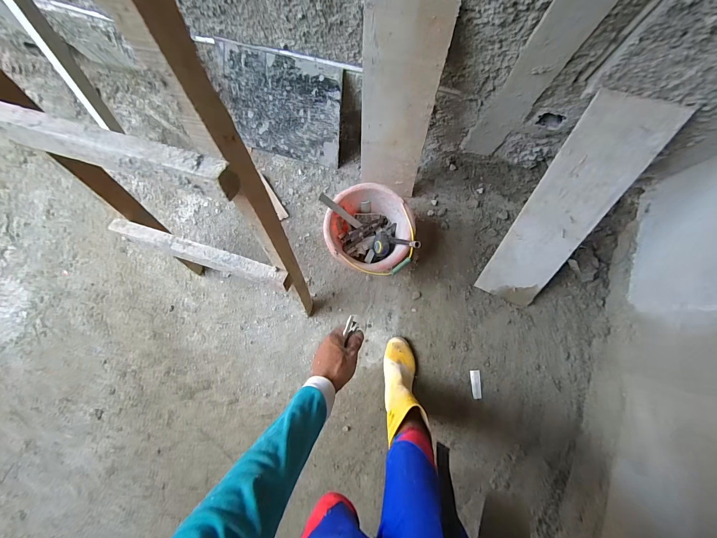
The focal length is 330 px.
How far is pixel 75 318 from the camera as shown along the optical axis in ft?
4.279

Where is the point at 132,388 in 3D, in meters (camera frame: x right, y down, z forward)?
(-0.858, 0.452, 1.249)

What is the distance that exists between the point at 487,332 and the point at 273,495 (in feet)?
3.452

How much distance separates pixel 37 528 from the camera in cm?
124.5

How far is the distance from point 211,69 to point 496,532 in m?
1.589

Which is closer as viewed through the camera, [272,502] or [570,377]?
[272,502]

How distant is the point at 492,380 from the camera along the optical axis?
1.205 metres

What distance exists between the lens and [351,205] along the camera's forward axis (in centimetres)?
116.9

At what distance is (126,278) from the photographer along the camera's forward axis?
4.348 ft

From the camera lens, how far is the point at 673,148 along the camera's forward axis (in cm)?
90.9

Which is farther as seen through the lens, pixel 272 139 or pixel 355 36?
pixel 272 139

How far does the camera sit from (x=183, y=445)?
121.9 cm

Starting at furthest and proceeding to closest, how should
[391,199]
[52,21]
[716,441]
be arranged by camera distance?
1. [52,21]
2. [391,199]
3. [716,441]

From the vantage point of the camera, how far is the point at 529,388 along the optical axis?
120.7cm

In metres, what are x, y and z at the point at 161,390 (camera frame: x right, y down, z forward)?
(-0.754, 0.465, 1.257)

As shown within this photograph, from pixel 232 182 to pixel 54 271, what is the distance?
135.3 cm

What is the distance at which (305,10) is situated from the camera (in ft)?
2.656

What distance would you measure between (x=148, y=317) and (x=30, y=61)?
1406 millimetres

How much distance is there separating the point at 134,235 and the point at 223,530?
83.2cm

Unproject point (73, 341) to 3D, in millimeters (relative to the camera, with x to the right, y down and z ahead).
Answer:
(-1122, 284, 1295)

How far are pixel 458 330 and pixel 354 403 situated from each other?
46.6 cm

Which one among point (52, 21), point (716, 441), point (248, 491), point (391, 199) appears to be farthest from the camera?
point (52, 21)

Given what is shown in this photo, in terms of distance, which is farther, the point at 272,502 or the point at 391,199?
the point at 391,199
